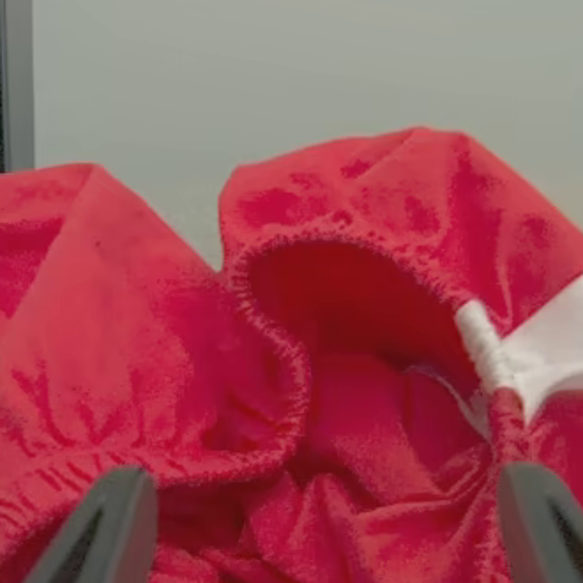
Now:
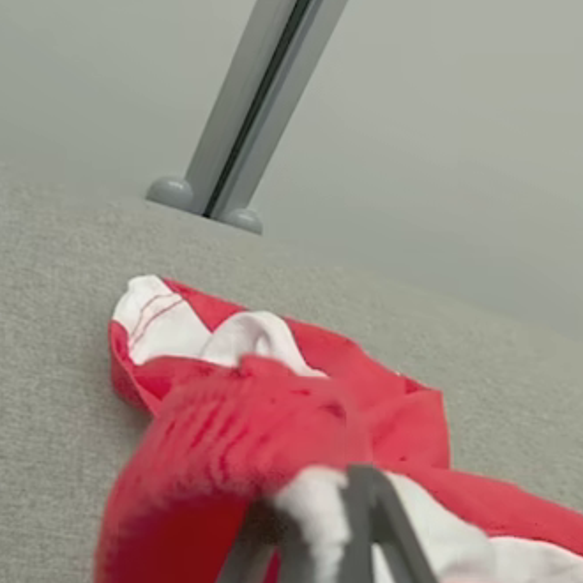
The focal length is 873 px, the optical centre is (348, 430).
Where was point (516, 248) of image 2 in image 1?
[343, 120]
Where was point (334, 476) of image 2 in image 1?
moved
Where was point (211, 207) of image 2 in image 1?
hidden
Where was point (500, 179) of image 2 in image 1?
[291, 52]
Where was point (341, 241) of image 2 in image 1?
[154, 183]
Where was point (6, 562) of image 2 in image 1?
out of view
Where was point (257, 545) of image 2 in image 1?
on the gripper
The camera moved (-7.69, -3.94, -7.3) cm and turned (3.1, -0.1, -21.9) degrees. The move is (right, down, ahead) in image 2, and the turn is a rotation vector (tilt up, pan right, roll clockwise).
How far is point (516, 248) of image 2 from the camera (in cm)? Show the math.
In image 1: (343, 120)
Lens distortion: small
Without the rotation = (343, 120) rotated by (-3.1, 0.1, 21.9) degrees = (450, 191)
Parallax in x = 450 - 516 = -66 px
Pixels from centre = 450 - 348 = 102 px
Depth = (focal length * move right - pixels from centre * move ahead) / parallax = (873 * (-7.69) - 102 * (-7.3)) / (-66) = (-6713.37 - (-744.6)) / (-66) = -5968.77 / (-66) = 90.4 cm
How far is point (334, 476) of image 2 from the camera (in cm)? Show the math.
In image 1: it moved, so can't triangulate
Depth ≈ 9.5 cm
